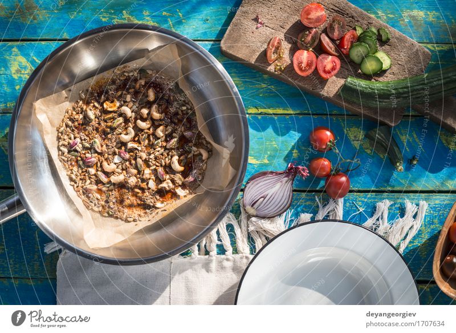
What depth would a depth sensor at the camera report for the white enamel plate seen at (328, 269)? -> 819 mm
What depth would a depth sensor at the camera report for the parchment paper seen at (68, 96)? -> 825 mm
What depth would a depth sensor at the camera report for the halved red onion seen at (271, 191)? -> 836 mm
